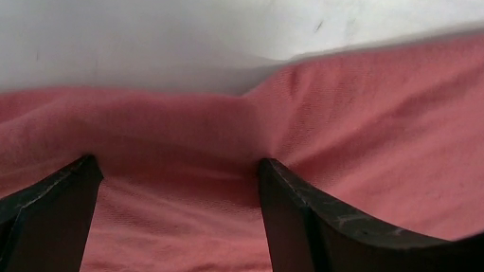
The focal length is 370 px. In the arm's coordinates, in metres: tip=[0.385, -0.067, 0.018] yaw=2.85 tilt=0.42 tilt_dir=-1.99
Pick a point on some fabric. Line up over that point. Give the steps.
Fabric: at (391, 130)
Where the gripper would land: (176, 165)
Gap right in the picture ≈ 0.082 m
Gap up in the picture ≈ 0.017 m
Picture right, in the arm's axes = (cos(yaw), sin(yaw)) = (cos(2.85), sin(2.85)) = (-0.958, 0.287)
Picture up, in the arm's axes = (-sin(yaw), cos(yaw)) = (-0.287, -0.958)
Move = gap right × picture right + gap up × picture up = 0.082 × (-0.958, 0.287) + 0.017 × (-0.287, -0.958) = (-0.083, 0.007) m
Target = tip + move = (0.385, -0.067) + (-0.083, 0.007) = (0.302, -0.060) m
Distance to move = √((-0.083)² + 0.007²) = 0.083 m
Lined up before the move (within 0.02 m)? 0.083 ≥ 0.02, so no
